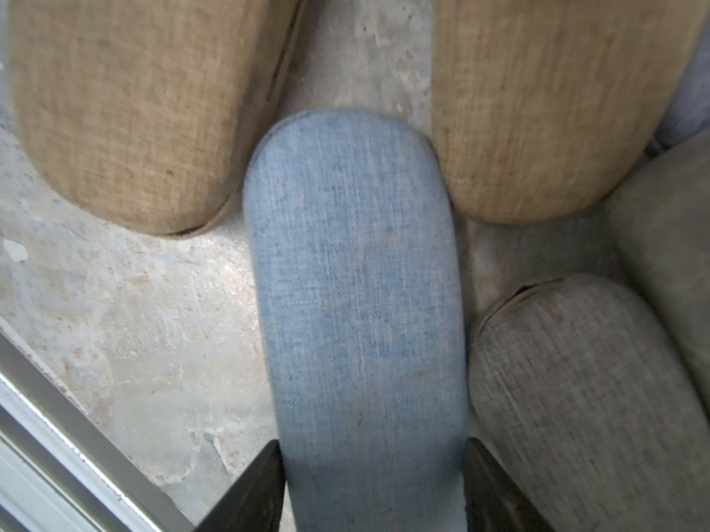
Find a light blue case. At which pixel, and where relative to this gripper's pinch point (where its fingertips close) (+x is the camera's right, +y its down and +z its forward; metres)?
(353, 276), offset (-0.006, -0.052, -0.011)

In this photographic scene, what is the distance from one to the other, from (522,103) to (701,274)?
5.7cm

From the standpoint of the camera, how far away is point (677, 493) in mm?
79

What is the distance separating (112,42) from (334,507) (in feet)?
0.40

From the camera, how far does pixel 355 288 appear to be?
81 mm

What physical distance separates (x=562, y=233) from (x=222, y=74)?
11.7cm

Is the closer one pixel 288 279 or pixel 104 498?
pixel 288 279

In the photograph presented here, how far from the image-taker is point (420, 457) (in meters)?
0.09

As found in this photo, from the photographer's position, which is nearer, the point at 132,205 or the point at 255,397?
the point at 132,205

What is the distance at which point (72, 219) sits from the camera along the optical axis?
109 millimetres

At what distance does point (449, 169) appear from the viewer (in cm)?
8.3

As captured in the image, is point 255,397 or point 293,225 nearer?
point 293,225

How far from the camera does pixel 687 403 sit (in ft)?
0.25

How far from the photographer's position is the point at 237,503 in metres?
0.07

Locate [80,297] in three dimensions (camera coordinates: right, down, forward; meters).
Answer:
(-0.098, 0.011, 0.112)

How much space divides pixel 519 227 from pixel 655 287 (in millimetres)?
42

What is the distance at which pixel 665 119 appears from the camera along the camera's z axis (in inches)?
3.14

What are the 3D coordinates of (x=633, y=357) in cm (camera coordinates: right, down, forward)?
(7.6, 2.3, 7.6)
